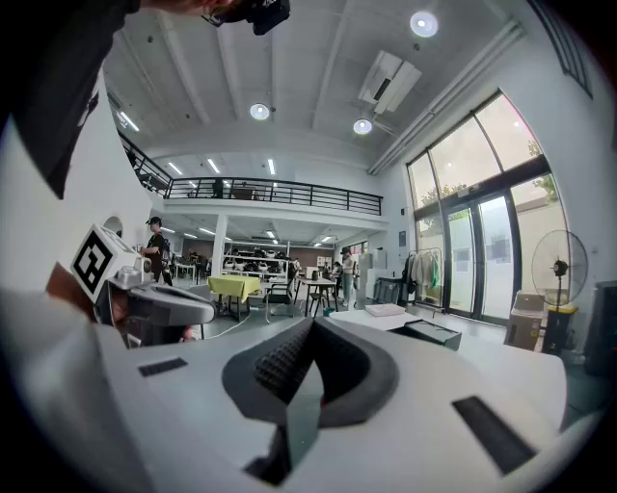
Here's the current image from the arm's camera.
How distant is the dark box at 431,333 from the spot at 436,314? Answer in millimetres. roughly 3345 mm
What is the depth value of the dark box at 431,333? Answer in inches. roughly 18.6 in
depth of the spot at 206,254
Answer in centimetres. roughly 619.1 cm
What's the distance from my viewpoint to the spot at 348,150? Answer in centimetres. roughly 495.7 cm
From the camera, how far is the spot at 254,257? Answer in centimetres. roughly 409.7 cm
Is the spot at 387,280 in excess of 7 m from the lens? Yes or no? no
